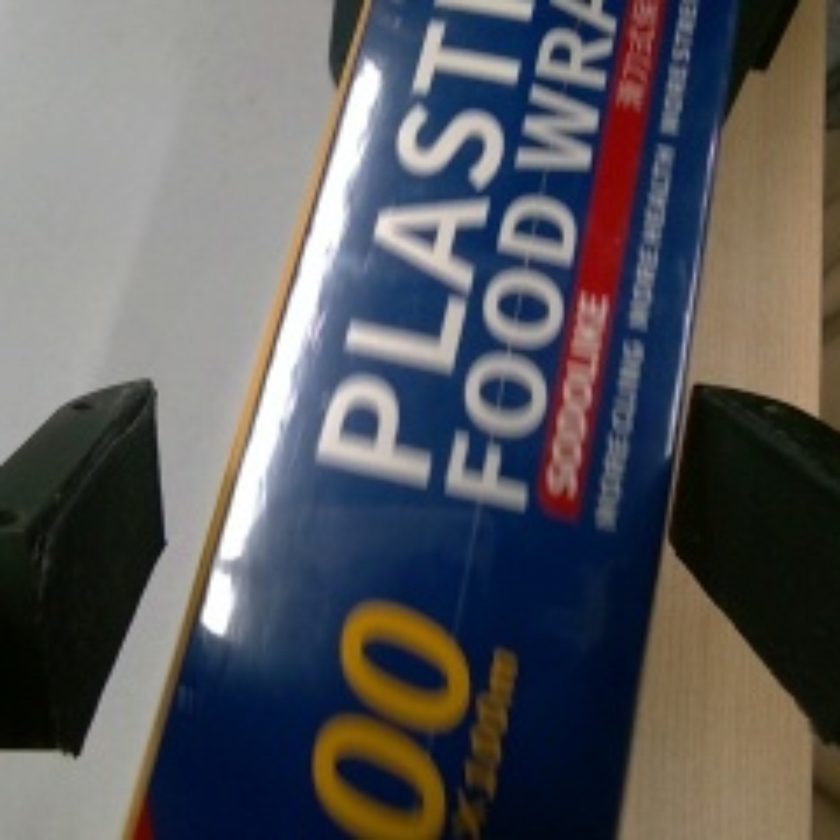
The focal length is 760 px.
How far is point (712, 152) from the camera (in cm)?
10.1
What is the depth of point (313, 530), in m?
0.091
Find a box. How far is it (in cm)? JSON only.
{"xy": [400, 698], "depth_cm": 8.8}
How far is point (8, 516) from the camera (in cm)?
7.0
